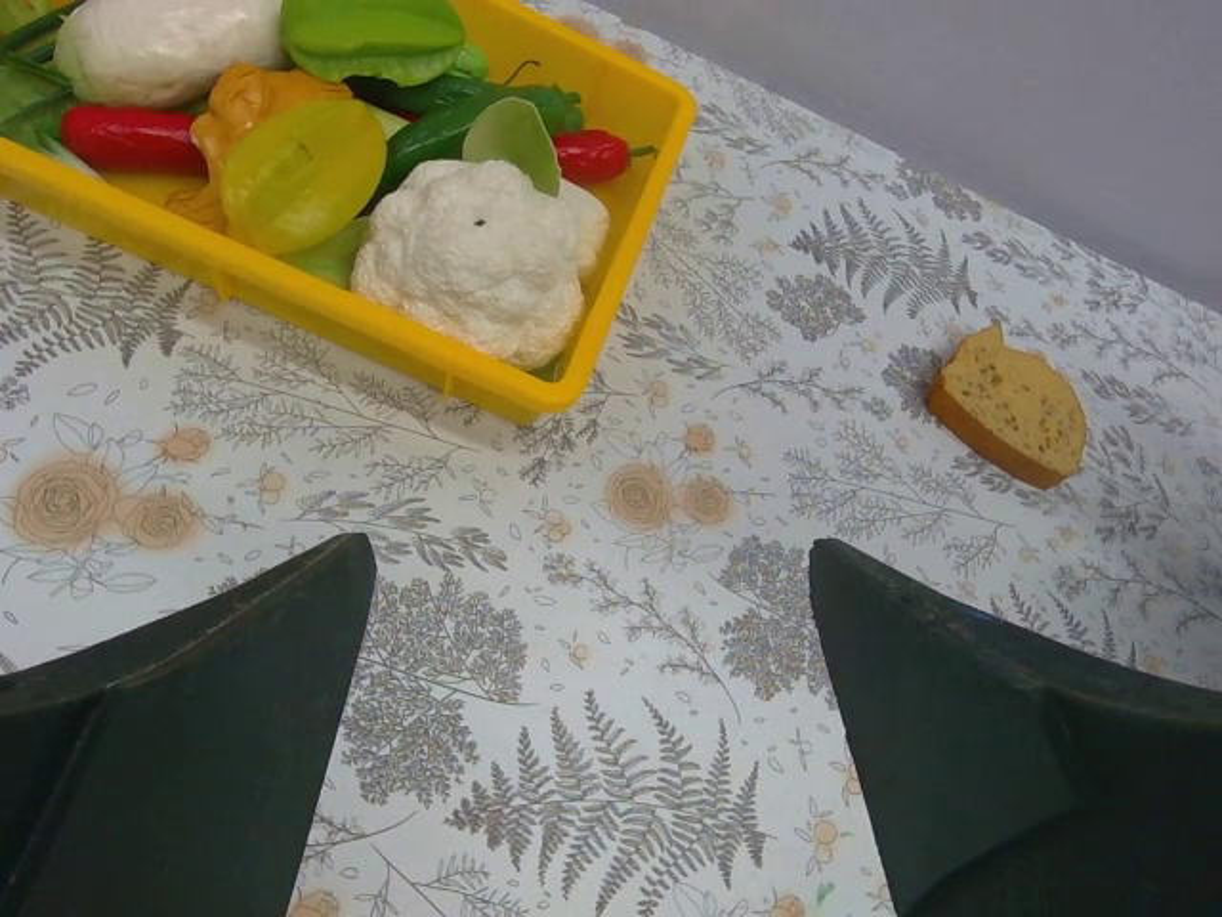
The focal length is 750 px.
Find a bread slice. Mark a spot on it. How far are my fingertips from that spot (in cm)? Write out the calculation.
Where the fingertips would meet: pixel (589, 556), depth ~ 14.9 cm
Bread slice: pixel (999, 396), depth ~ 49.3 cm
Ahead = object depth - fingertip depth = 49.3 - 14.9 = 34.4 cm
Right of the fingertips ~ 26.9 cm
Down from the fingertips ~ -6.4 cm
Straight-line distance = sqrt(ahead**2 + right**2 + down**2) = sqrt(34.4**2 + 26.9**2 + (-6.4)**2) = 44.1 cm
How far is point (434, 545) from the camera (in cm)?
37.8
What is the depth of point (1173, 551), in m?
0.520
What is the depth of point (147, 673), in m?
0.079
